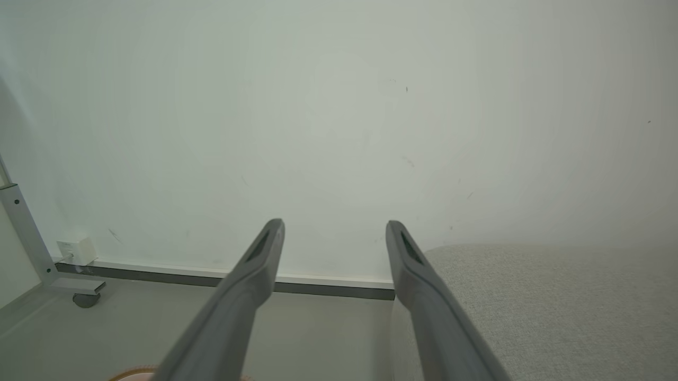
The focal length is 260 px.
How far from the surface at 434,121 is the surface at 422,123, in centimetres? Answer: 2.7
Between the surface at 154,341 and the surface at 556,58, what's the distance, in centimetres? Answer: 115.4
Compare the depth of the surface at 433,286 and the surface at 154,341. Which is farther? Answer: surface at 154,341
what is distance of the surface at 402,150 to the camera
In centimetres, please. Answer: 61.9
Please give distance of the surface at 502,174 from the surface at 433,286. In centimetres, please. Answer: 66.7
